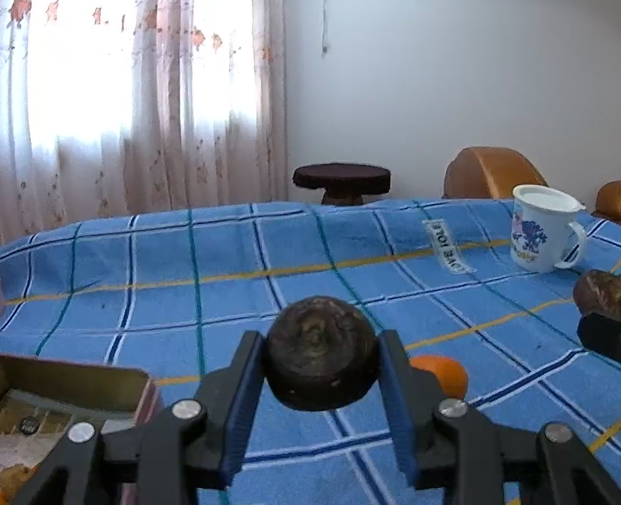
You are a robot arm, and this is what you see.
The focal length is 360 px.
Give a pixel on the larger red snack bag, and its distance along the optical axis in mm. I can't find the larger red snack bag in this picture.
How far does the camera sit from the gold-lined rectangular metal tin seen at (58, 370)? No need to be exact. Around 185 mm
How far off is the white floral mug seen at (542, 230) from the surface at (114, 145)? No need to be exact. Around 1323 mm
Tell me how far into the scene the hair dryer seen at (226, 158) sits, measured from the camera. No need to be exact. I can't find the hair dryer in this picture.
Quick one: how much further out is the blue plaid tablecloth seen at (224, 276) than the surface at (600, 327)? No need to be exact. Around 283 mm
